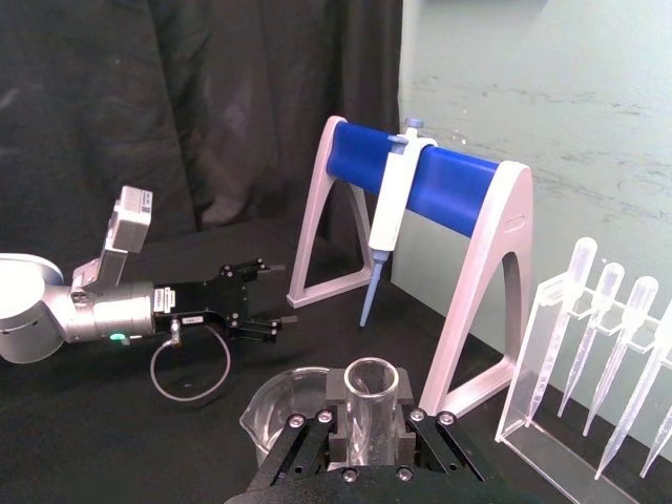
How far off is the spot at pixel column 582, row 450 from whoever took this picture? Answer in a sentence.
The spot at pixel column 582, row 450 has a depth from the camera of 41 centimetres.

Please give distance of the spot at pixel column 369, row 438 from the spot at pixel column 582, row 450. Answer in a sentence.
The spot at pixel column 369, row 438 and the spot at pixel column 582, row 450 sit about 38 centimetres from each other.

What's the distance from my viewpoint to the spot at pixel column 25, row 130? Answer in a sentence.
The spot at pixel column 25, row 130 has a depth from the camera of 65 centimetres.

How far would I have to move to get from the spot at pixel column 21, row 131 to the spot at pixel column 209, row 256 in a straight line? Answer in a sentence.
The Euclidean distance from the spot at pixel column 21, row 131 to the spot at pixel column 209, row 256 measures 35 centimetres.

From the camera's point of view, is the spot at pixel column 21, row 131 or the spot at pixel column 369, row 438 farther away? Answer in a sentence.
When the spot at pixel column 369, row 438 and the spot at pixel column 21, row 131 are compared by camera distance, the farther is the spot at pixel column 21, row 131.

